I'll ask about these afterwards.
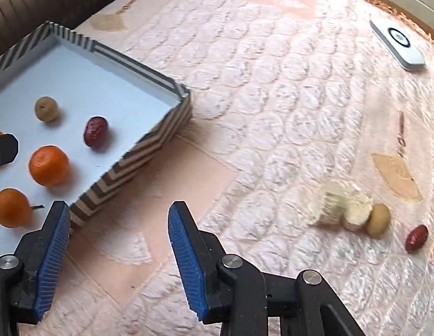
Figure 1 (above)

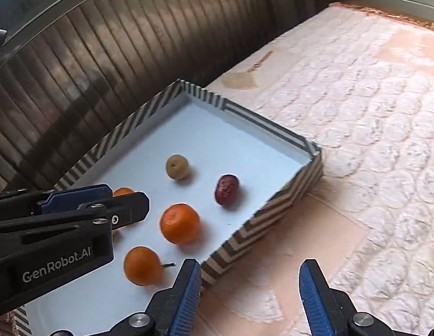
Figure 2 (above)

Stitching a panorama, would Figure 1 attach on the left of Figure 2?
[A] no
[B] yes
A
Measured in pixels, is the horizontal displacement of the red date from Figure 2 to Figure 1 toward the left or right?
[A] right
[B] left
B
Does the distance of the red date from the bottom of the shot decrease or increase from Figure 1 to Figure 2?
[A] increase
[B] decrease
B
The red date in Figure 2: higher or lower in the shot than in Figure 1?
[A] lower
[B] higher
A
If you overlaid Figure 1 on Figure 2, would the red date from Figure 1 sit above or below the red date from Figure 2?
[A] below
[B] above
B
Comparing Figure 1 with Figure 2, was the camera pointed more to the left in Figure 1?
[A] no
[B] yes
A
